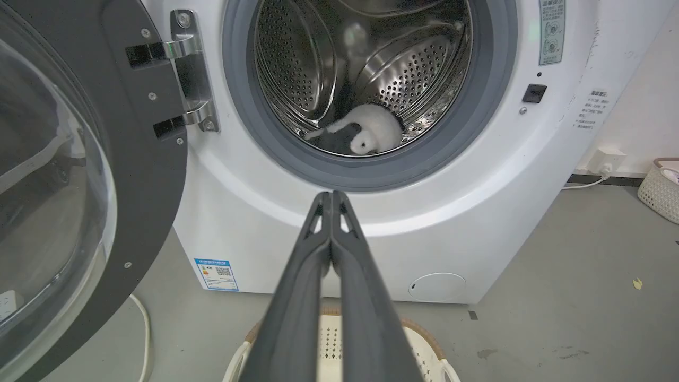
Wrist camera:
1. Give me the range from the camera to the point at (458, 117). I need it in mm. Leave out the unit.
352
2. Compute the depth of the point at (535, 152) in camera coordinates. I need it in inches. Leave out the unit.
13.2
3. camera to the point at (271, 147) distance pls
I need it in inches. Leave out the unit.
14.4
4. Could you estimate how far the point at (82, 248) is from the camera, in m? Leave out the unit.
0.235
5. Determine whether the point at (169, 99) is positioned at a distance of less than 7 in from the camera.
no
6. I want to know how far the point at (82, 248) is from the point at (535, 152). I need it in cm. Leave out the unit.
52.4
